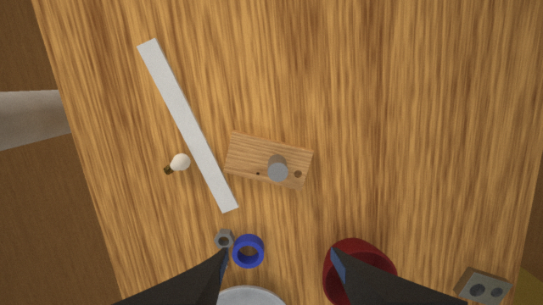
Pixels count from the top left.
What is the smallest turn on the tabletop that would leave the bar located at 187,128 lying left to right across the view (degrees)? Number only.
68

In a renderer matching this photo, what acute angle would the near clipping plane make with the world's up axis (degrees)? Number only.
75

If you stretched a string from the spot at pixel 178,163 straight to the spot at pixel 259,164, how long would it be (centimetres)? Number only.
11

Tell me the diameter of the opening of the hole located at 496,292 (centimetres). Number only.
2

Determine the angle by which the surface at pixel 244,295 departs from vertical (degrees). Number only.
89

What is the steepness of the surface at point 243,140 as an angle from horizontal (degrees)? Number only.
1

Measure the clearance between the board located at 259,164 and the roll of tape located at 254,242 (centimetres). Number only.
9

